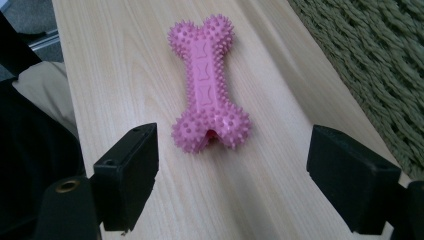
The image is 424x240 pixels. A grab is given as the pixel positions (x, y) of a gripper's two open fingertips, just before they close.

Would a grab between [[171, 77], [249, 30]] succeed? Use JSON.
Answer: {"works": true}

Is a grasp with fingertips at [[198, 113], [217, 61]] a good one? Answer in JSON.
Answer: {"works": false, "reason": "too_narrow"}

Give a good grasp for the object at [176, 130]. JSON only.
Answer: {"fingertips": [[178, 90], [238, 81]]}

